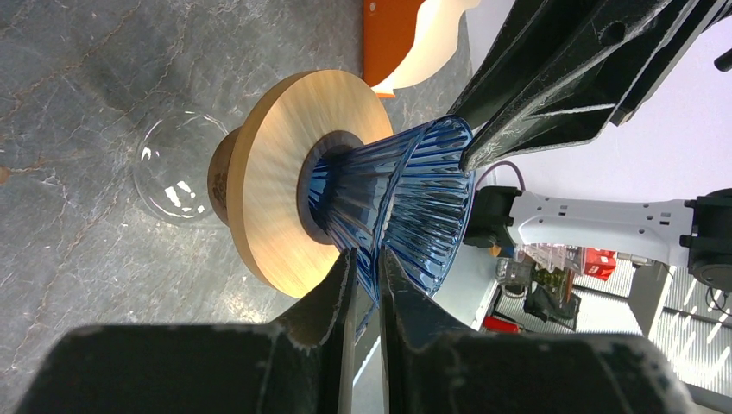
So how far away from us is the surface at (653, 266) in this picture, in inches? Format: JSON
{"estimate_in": 39.5}
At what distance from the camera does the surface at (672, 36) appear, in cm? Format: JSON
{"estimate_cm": 15.9}
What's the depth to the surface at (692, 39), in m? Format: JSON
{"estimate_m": 0.163}
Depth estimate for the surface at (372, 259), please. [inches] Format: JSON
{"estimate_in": 5.6}
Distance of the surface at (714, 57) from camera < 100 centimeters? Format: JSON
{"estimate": true}
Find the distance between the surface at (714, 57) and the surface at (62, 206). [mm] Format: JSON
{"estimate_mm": 789}
